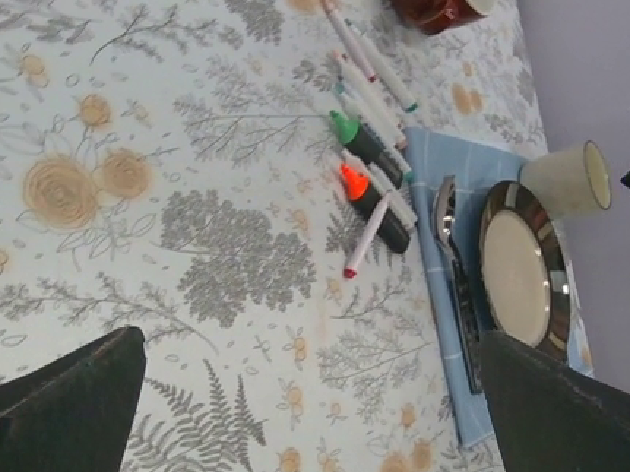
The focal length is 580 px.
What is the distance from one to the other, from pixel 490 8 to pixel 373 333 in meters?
0.355

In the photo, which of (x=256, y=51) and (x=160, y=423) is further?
(x=256, y=51)

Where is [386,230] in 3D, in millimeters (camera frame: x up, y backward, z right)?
(4, -493, 61)

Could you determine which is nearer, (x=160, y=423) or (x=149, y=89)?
(x=160, y=423)

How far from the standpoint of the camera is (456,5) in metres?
0.542

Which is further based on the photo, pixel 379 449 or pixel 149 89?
pixel 379 449

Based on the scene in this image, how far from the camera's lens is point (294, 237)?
42.4 centimetres

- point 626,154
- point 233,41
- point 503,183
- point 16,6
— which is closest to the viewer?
point 16,6

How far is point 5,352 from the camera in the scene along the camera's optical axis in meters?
0.267

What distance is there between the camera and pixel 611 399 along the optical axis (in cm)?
9.4

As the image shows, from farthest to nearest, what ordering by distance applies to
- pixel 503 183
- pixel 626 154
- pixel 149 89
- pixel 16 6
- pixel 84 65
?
pixel 626 154
pixel 503 183
pixel 149 89
pixel 84 65
pixel 16 6

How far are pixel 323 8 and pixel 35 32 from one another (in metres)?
0.270

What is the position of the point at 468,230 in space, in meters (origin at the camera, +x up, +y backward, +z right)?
(0.006, -0.609, 0.163)

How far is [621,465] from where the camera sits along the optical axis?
0.079 m

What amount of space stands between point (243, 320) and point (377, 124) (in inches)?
9.37

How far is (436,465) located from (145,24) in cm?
41.3

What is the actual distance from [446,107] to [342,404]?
368 millimetres

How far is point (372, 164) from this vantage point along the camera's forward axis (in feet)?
1.613

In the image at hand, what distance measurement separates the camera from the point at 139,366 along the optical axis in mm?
145

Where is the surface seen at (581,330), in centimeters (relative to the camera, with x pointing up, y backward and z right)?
(-13.5, -80.3, 37.8)

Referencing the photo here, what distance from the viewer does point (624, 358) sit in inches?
32.16

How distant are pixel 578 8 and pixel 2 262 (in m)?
0.880

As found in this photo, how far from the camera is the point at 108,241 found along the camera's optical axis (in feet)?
1.046
